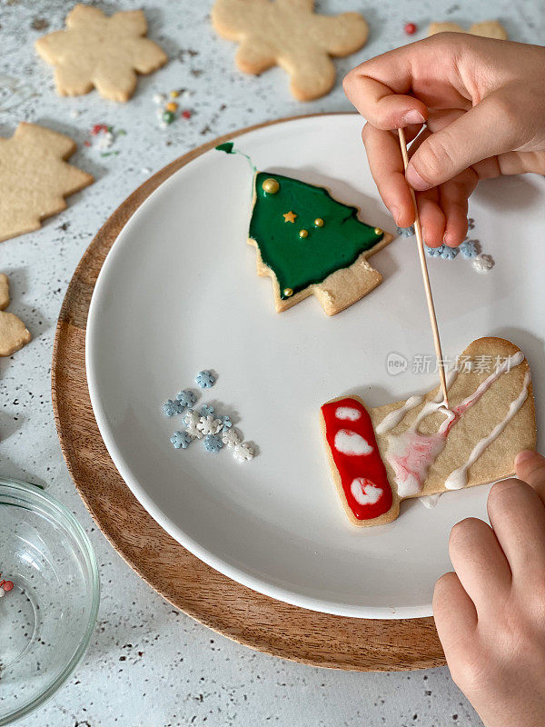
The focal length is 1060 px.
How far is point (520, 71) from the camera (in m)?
0.530
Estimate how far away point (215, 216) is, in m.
0.579
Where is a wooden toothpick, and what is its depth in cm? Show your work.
Position in the image: (425, 276)
Endpoints: (401, 129), (447, 407)
Apparent size = √((447 - 401)² + (407 - 129)²) = 282 px
Actual size ≈ 14.0 cm
Distance from the camera = focal length × actual size / apparent size = 1060 × 14.0 / 282 = 52.6 cm
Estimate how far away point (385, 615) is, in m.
0.483
